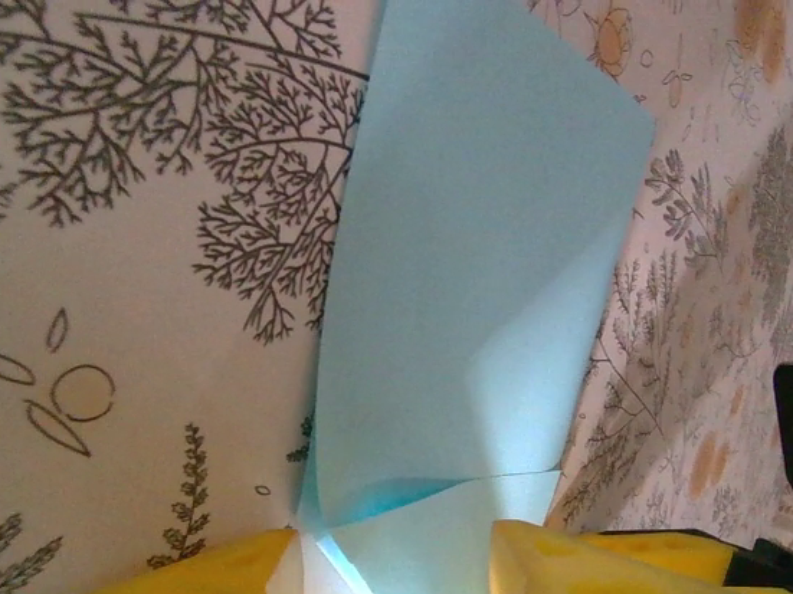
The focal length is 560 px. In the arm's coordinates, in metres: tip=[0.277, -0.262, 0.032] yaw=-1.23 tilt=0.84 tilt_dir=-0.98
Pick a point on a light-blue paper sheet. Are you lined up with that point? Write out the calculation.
Light-blue paper sheet: pixel (498, 168)
Where the gripper would land if it went straight down: (332, 515)
Gap right in the image: about 0.048 m
Gap up in the image: about 0.063 m
Image right, in the arm's axes = (cos(yaw), sin(yaw)) = (cos(-1.23), sin(-1.23)) = (0.334, -0.942)
Image up, in the arm's axes = (-sin(yaw), cos(yaw)) = (0.942, 0.334)
Move = gap right * image right + gap up * image up = 0.048 * (0.334, -0.942) + 0.063 * (0.942, 0.334) = (0.075, -0.024) m
Target = tip + move = (0.277, -0.262) + (0.075, -0.024) = (0.352, -0.286) m
Length of the move = sqrt(0.075^2 + (-0.024)^2) = 0.079 m
Lined up (within 0.02 m)? 0.079 >= 0.02, so no
